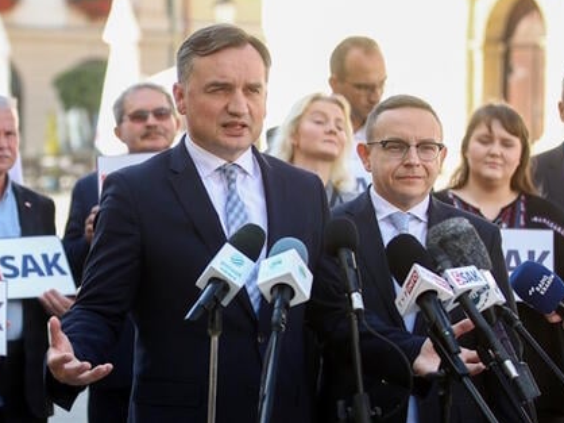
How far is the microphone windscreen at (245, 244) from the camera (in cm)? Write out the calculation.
Edges: (230, 235), (260, 257)
Real size across the view ~ 9.5 cm
Apparent size = sqrt((260 - 230)**2 + (257 - 235)**2) = 37 px
Focal length ~ 1900 px
Distance from the camera = focal length * real size / apparent size = 1900 * 9.5 / 37 = 487.8 cm
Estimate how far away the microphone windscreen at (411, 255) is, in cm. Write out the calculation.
Edges: (408, 233), (400, 286)
Real size across the view ~ 15.7 cm
Apparent size = sqrt((408 - 400)**2 + (286 - 233)**2) = 54 px
Distance from the camera = focal length * real size / apparent size = 1900 * 15.7 / 54 = 552.4 cm
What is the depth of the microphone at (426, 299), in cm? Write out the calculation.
Edges: (414, 237), (447, 368)
Real size across the view ~ 35.8 cm
Apparent size = sqrt((447 - 414)**2 + (368 - 237)**2) = 135 px
Distance from the camera = focal length * real size / apparent size = 1900 * 35.8 / 135 = 503.9 cm
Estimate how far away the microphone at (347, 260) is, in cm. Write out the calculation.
Edges: (341, 216), (352, 309)
Real size across the view ~ 26.2 cm
Apparent size = sqrt((352 - 341)**2 + (309 - 216)**2) = 94 px
Distance from the camera = focal length * real size / apparent size = 1900 * 26.2 / 94 = 529.6 cm
